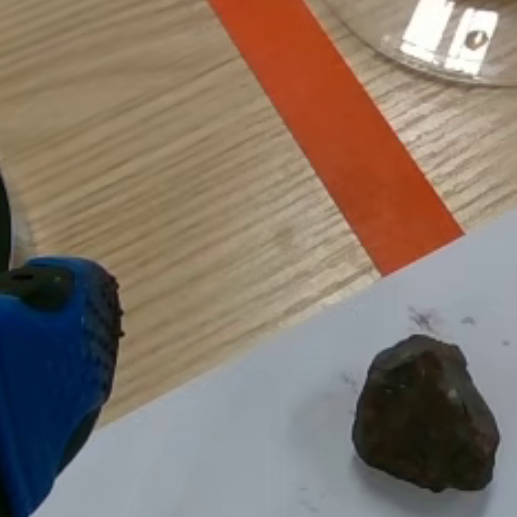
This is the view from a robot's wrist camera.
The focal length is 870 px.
The dark rock — how wide is it in reality?
roughly 2.5cm
